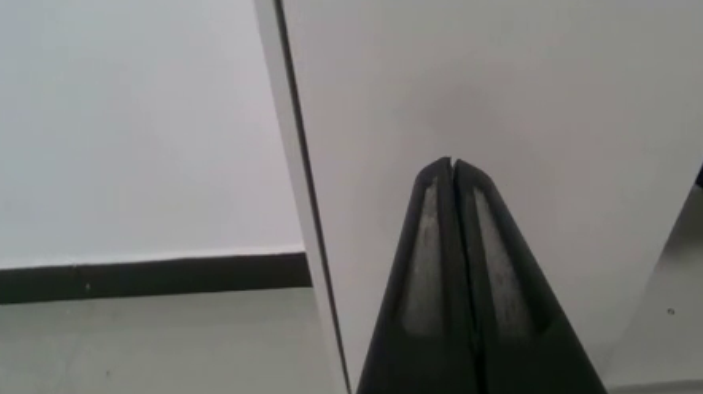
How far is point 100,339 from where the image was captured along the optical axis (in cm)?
70.7

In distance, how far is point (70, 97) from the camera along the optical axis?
55.5cm

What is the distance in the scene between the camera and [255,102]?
54.9 cm

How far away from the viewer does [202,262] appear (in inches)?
27.78

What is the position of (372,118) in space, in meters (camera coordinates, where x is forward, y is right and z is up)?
(0.249, 0.011, 0.037)

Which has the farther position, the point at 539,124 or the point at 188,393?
the point at 188,393

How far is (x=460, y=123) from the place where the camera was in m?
0.25

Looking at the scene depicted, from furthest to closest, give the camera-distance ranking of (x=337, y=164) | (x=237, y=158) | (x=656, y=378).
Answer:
(x=237, y=158) → (x=656, y=378) → (x=337, y=164)

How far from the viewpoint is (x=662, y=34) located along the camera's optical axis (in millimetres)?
222

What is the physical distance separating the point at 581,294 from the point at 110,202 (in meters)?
0.54

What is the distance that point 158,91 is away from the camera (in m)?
0.55

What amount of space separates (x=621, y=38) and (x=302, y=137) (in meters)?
0.15

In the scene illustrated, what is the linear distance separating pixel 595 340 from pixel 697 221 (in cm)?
30.4

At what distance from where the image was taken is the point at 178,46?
0.51 m

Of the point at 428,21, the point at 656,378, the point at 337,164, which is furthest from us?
the point at 656,378

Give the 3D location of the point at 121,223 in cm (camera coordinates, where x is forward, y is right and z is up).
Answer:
(67.1, -27.7, -3.2)

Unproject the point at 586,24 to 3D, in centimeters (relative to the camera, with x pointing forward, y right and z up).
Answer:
(21.9, 10.3, 7.6)

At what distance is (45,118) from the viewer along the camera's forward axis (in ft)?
1.88

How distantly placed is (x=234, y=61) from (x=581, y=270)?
1.215 feet

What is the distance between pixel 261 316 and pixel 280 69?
0.53 metres

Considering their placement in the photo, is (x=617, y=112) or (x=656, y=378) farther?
(x=656, y=378)

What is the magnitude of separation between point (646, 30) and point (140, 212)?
0.59 metres

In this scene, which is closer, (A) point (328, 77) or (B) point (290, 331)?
(A) point (328, 77)
